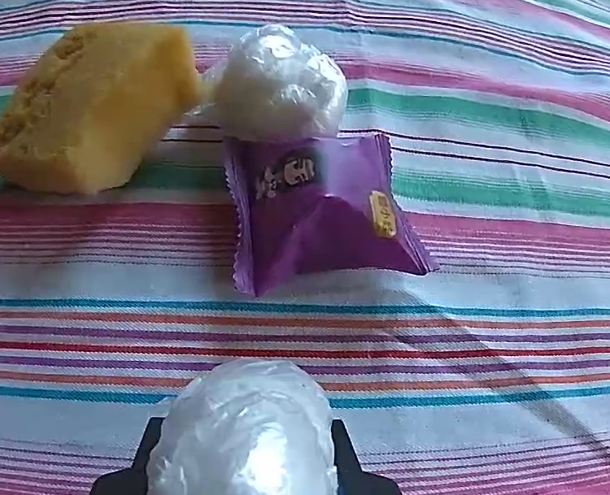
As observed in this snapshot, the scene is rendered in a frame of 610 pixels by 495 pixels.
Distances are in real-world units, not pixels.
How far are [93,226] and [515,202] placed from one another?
0.164 metres

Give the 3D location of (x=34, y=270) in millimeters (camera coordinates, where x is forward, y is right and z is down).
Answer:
(152, -91, 6)

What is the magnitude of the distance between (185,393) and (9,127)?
0.394 feet

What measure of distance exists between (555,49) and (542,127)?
8.3 cm

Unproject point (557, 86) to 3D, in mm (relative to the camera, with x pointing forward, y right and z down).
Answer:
(242, 141, -91)

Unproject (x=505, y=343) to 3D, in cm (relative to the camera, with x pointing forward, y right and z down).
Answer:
(16.1, 7.0, 3.1)

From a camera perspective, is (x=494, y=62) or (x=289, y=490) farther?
(x=494, y=62)

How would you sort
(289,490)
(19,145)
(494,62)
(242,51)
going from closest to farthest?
(289,490) → (19,145) → (242,51) → (494,62)

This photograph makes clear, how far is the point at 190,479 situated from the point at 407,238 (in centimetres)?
9.8

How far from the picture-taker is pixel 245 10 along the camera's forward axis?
0.237 meters

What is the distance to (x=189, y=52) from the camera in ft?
0.540

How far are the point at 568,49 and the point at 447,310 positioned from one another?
21.4cm

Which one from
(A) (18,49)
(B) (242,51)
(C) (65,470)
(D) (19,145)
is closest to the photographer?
(C) (65,470)

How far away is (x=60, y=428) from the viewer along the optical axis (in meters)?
0.126

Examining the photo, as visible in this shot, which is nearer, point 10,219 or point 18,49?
point 10,219

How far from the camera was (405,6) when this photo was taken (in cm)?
25.7

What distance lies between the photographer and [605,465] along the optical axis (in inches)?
5.56

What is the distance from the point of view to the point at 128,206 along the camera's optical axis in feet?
0.554

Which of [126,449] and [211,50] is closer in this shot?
[126,449]

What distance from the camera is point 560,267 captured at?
18.2 cm

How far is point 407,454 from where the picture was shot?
13.8 centimetres

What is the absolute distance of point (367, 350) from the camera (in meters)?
0.154

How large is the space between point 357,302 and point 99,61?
0.119 meters
